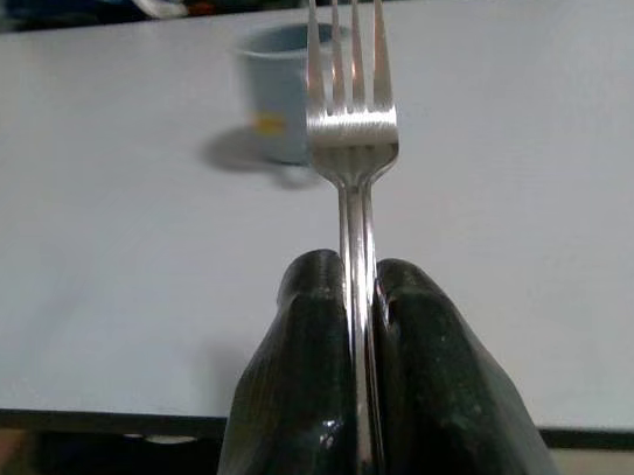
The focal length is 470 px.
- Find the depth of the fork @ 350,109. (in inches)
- 4.9 inches
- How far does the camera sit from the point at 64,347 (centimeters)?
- 21.6 centimeters
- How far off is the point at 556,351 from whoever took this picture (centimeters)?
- 18.4 centimeters
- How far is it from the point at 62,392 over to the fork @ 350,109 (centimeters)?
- 16.8 centimeters
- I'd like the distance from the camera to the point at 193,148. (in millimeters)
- 358 millimeters
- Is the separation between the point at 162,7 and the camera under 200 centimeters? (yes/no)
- yes
